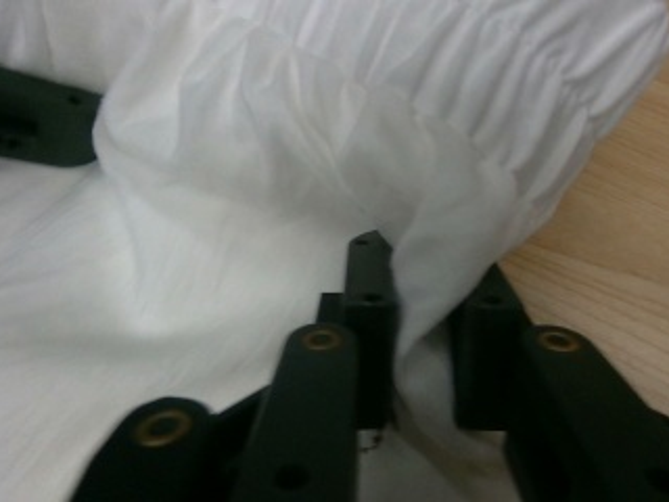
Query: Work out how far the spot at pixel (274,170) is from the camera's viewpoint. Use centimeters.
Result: 10.9
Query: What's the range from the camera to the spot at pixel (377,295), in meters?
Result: 0.075
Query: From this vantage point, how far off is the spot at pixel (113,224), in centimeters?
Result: 12.5
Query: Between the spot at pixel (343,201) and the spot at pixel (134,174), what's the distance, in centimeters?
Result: 5.7
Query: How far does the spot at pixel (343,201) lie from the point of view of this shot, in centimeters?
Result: 10.4
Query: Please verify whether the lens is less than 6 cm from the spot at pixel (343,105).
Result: No.
